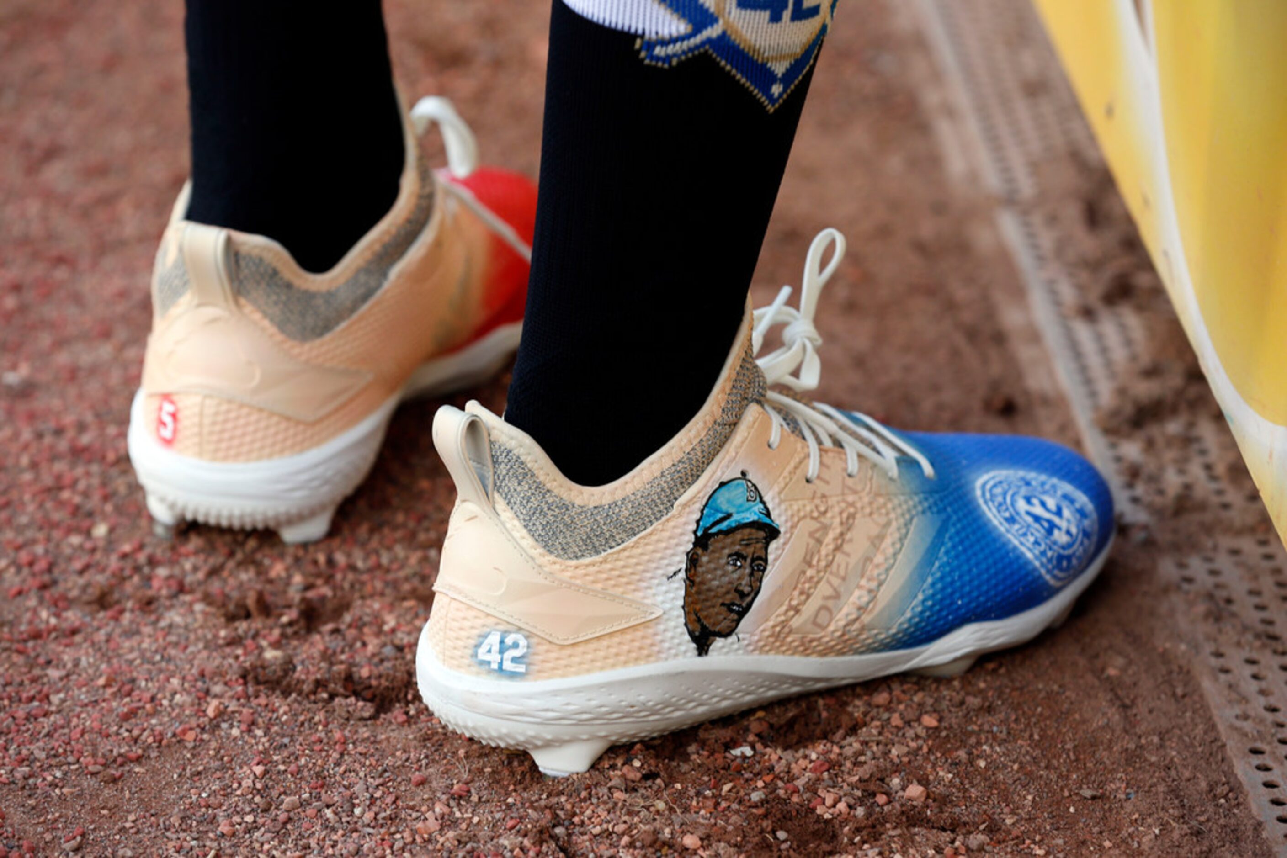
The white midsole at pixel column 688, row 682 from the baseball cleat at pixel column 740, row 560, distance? 57 mm
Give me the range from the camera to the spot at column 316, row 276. 888 mm
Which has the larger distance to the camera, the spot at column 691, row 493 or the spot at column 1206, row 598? the spot at column 1206, row 598
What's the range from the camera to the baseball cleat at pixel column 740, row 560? 775 mm
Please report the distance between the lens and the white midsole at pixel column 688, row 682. 781 mm
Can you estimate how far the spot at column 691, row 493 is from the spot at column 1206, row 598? 299 mm
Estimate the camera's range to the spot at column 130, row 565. 915 mm
